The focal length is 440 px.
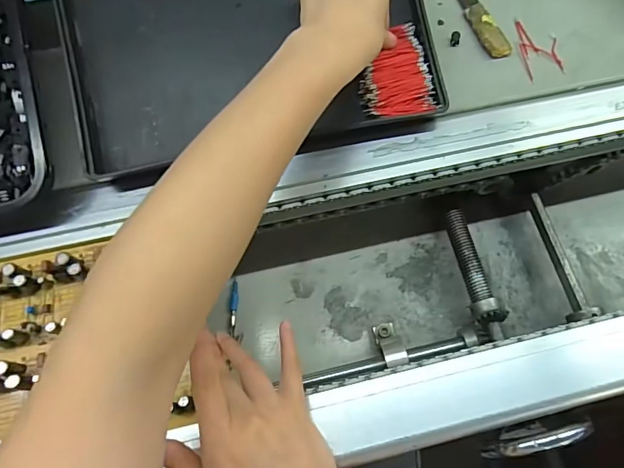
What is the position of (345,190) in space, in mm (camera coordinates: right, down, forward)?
(29, -37, 364)

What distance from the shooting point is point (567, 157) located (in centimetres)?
36.5

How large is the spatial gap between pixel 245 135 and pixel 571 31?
36.0 centimetres

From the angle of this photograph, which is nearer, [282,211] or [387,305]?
[282,211]

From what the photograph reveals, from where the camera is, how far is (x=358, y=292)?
435 mm

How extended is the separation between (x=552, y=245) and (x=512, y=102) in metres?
0.142

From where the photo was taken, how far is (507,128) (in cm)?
36.0

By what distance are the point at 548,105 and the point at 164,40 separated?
0.334m

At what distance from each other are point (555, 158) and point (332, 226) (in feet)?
0.726

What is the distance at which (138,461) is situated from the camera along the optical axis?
18.4cm

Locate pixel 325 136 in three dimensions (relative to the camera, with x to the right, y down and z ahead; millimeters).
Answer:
(14, -85, 381)

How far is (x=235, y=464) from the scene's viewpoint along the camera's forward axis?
0.808 ft

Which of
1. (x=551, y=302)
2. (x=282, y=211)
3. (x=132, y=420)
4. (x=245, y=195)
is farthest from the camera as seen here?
(x=551, y=302)

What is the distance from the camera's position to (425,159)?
36.0 centimetres

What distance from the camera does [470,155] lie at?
1.186 ft

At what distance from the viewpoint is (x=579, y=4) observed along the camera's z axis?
1.332 ft

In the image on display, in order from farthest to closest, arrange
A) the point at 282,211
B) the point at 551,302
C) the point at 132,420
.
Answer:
the point at 551,302, the point at 282,211, the point at 132,420

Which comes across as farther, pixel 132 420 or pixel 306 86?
pixel 306 86

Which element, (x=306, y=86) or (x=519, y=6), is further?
(x=519, y=6)

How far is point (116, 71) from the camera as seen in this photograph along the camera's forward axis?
1.251ft

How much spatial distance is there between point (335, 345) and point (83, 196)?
0.250m

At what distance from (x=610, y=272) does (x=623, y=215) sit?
0.074 meters

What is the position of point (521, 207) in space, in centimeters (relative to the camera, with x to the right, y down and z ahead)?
(22.5, -2.8, 44.7)
